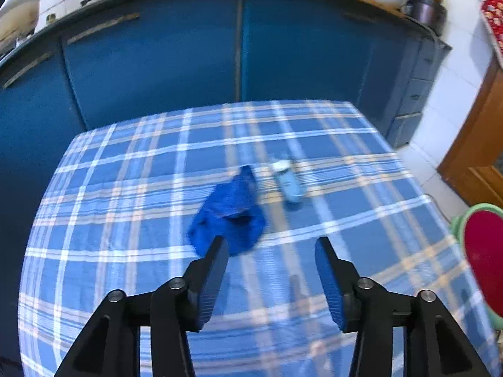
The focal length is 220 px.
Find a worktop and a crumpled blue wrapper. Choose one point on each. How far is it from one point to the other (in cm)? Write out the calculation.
Worktop: at (102, 225), depth ≈ 18.8 cm
Crumpled blue wrapper: at (229, 215), depth ≈ 17.7 cm
Offset across the image ≈ 15.9 cm
Depth offset = 18.8 - 17.7 = 1.1 cm
Straight-line distance = √(offset across the image² + depth offset²) = √(15.9² + 1.1²) = 15.9 cm
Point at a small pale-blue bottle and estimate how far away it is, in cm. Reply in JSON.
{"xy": [289, 183], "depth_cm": 23.4}
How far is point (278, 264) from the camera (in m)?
0.18
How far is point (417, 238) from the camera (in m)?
0.20
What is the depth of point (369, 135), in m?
0.33
